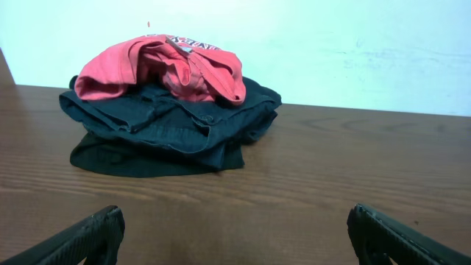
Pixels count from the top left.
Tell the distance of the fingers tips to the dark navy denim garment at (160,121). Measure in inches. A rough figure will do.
Roughly 10 inches.

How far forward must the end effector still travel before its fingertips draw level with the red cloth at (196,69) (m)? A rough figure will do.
Around 0.25 metres to go.

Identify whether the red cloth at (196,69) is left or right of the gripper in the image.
Left!

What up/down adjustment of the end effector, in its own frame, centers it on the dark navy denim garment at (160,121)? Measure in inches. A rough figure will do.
Shift 2 inches down.

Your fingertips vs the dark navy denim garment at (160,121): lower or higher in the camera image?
The fingertips are lower in the camera image.

